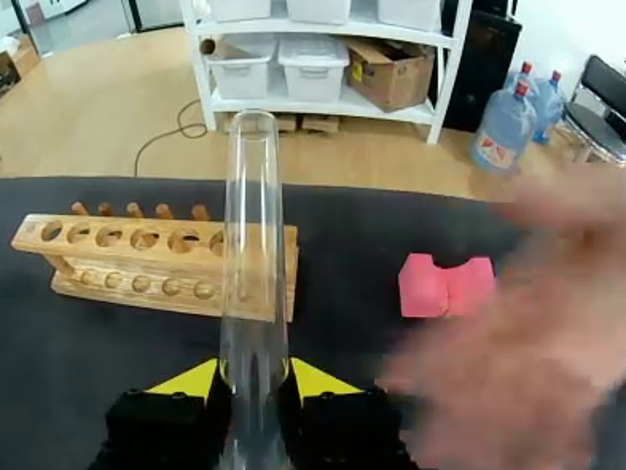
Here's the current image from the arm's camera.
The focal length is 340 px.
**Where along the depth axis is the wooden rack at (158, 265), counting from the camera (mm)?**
206

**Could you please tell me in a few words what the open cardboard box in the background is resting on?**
On the lower shelf

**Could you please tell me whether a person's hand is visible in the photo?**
Yes, a blurry hand is visible on the right side.

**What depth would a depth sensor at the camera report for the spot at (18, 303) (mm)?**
249

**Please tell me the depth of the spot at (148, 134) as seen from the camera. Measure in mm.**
1644

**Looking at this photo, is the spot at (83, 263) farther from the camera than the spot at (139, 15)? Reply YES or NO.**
NO

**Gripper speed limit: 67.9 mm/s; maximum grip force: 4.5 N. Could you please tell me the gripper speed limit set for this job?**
The gripper speed limit is 67.9 mm/s.

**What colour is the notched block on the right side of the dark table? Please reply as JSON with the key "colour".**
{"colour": "pink"}

